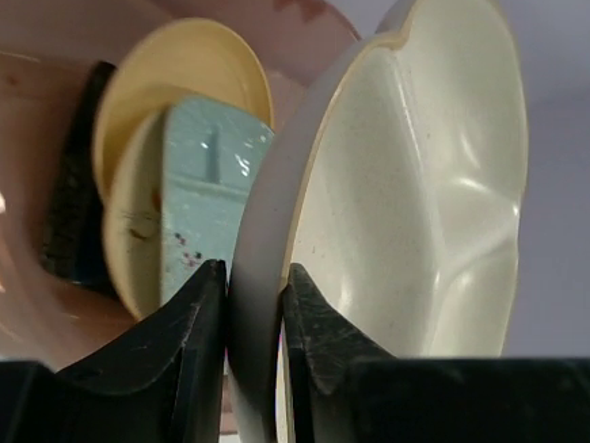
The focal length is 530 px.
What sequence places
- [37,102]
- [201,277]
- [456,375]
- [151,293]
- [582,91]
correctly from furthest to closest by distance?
[582,91], [37,102], [151,293], [201,277], [456,375]

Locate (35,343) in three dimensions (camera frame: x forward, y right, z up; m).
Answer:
(0.358, -0.178, -0.084)

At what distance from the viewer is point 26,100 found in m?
0.400

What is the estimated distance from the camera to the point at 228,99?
468 millimetres

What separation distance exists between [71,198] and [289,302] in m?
0.330

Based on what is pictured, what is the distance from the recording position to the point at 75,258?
376 mm

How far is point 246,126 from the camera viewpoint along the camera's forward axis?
1.544ft

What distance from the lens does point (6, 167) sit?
379 mm

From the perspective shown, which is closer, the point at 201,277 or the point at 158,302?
the point at 201,277

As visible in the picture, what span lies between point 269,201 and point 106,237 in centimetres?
26.1

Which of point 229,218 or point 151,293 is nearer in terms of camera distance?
point 151,293

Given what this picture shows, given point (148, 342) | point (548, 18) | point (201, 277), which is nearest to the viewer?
point (148, 342)

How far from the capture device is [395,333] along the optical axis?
0.217m

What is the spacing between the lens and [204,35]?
419 mm

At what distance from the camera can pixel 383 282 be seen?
218mm

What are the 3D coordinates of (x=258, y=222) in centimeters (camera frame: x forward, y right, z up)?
(13.0, -0.9, 0.0)

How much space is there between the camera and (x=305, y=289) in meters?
0.117

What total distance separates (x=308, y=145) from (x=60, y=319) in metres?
0.323

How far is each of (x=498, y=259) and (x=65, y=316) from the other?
0.301 meters

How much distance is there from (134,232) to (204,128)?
10.8cm

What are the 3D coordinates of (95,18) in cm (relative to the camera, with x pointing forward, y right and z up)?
(42.5, -16.4, 16.7)

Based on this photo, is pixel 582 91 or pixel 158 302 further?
pixel 582 91

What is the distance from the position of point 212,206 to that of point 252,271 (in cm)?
31.7
